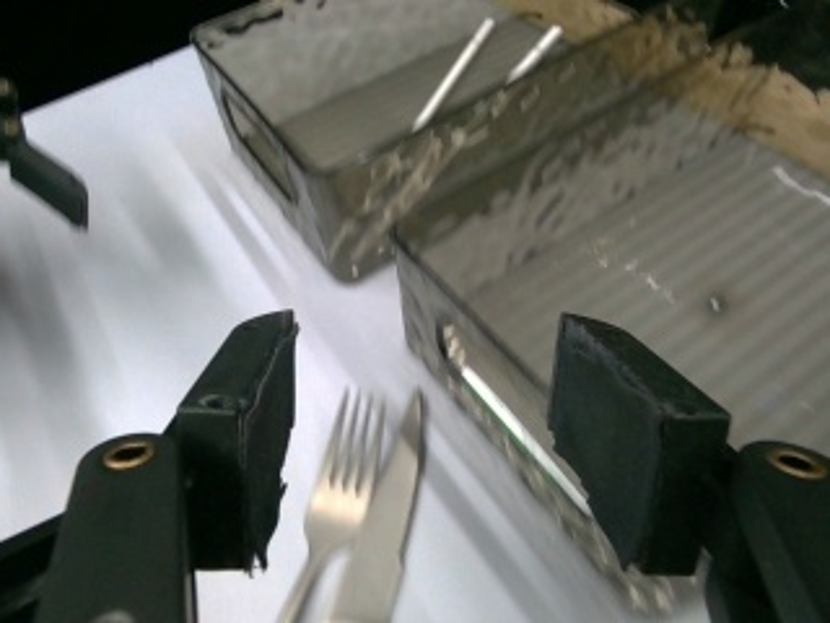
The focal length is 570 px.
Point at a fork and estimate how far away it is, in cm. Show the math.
Pixel: (346, 473)
Opposite edges: (309, 505), (361, 520)
Span in pixels = √((361 − 309)² + (520 − 505)²) = 54 px
Actual span ≈ 2.2 cm
Depth = focal length × actual span ÷ span in pixels = 570 × 2.2 ÷ 54 = 23.2 cm
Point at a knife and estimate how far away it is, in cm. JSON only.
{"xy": [374, 567], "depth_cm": 21.3}
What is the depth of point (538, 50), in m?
0.396
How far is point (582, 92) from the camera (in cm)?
28.6
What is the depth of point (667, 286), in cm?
26.9
